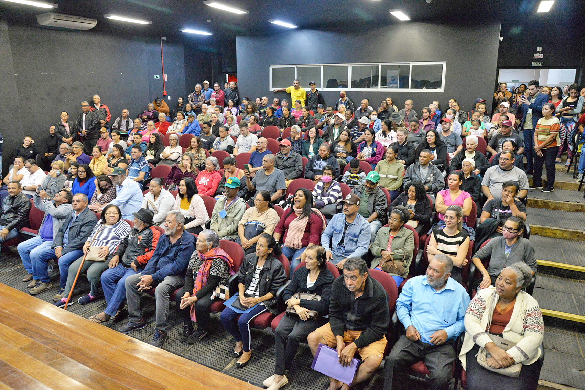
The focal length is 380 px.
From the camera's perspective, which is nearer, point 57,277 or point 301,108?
point 57,277

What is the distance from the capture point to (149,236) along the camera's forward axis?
156 inches

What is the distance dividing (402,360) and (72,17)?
10098 mm

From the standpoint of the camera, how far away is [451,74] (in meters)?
9.00

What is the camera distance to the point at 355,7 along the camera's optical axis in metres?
7.84

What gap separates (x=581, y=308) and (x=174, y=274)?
373 centimetres

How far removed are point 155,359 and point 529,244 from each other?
3.16 metres

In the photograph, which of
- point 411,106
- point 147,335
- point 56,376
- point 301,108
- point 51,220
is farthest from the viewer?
point 301,108

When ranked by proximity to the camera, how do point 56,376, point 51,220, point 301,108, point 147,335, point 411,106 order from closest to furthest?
point 56,376 < point 147,335 < point 51,220 < point 411,106 < point 301,108

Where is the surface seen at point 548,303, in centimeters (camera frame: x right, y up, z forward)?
(236, -100, 350)

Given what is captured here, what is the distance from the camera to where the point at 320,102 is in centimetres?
1071

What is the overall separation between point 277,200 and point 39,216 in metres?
3.12

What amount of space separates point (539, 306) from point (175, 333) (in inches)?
134

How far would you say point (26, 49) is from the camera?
882 centimetres

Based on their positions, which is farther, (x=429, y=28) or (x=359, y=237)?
(x=429, y=28)

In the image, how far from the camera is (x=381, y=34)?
9.63 metres

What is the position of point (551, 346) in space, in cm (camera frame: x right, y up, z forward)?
(212, -124, 312)

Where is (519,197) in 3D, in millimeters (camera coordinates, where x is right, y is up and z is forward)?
(2544, -31, 4270)

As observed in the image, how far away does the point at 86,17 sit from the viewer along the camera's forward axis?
927cm

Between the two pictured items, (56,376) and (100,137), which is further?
(100,137)

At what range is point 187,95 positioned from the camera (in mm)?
13781

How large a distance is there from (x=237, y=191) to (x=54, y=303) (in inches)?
90.7

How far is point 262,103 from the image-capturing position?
1064 centimetres
